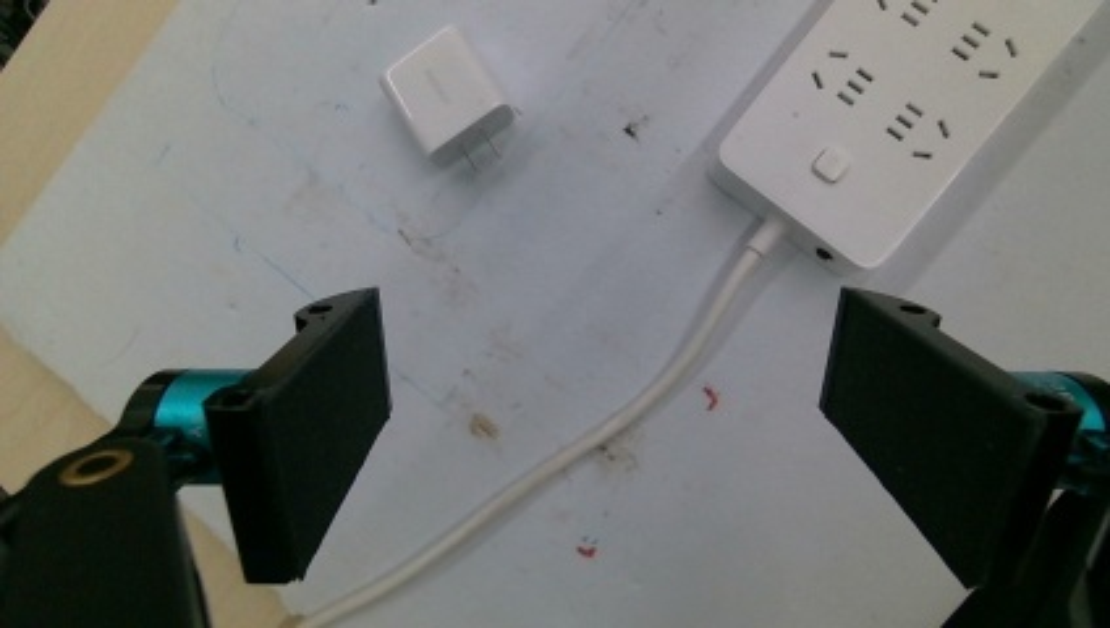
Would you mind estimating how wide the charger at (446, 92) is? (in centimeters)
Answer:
4.4 cm
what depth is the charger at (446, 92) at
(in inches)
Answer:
10.4 in
